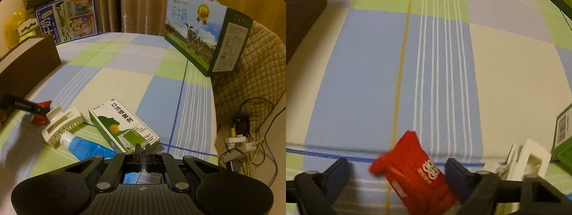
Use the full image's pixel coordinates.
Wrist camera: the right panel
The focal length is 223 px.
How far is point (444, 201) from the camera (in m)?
0.138
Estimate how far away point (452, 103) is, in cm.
19.3
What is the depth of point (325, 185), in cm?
10.1
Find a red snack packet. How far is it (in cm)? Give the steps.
Location: (414, 181)
Opposite edges: (398, 197), (435, 164)
Span in pixels = sqrt((435 - 398)**2 + (197 - 164)**2) = 50 px
Actual span ~ 3.4 cm
Distance from the camera = focal length * actual span / span in pixels = 223 * 3.4 / 50 = 15.2 cm
